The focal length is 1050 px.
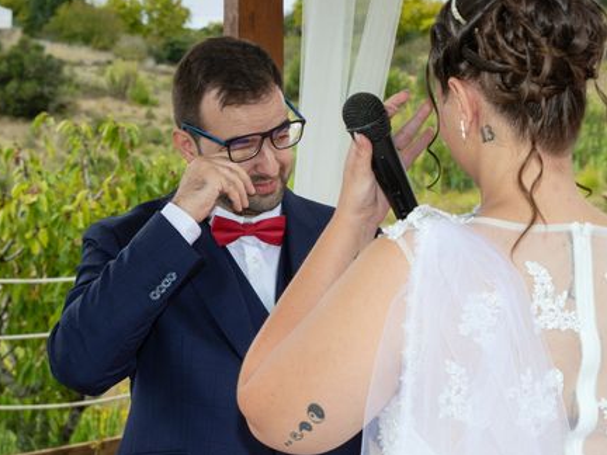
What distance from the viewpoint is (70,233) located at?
194 inches

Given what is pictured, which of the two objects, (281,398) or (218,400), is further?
(218,400)

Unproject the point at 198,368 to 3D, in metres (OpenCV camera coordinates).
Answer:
(-0.17, 0.22, 1.66)

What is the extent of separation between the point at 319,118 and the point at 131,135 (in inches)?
76.4

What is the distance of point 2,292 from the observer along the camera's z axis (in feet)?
16.7

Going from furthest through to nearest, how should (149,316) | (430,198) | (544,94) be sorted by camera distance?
(430,198)
(149,316)
(544,94)

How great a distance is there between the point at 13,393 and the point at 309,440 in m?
4.21

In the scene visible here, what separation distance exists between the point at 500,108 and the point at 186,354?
2.38 ft

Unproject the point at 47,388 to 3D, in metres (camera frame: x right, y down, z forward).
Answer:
(-1.25, 0.78, 5.11)

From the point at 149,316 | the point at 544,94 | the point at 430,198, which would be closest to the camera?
the point at 544,94

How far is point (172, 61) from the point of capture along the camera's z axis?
10609mm

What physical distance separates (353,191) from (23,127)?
29.8ft

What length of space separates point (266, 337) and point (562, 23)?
485 mm

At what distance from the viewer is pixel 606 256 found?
1.20 metres

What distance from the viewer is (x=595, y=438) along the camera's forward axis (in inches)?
47.6

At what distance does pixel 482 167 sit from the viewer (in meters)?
1.19

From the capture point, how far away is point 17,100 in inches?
387

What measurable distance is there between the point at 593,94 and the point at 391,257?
8.38m

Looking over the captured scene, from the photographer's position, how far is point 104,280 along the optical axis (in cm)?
162

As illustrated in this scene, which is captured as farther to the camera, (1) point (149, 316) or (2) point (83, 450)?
(2) point (83, 450)

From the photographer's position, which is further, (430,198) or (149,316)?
(430,198)

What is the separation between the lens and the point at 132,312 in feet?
5.19

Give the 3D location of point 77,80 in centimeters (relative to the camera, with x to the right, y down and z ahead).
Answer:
(-220, -143, 1021)
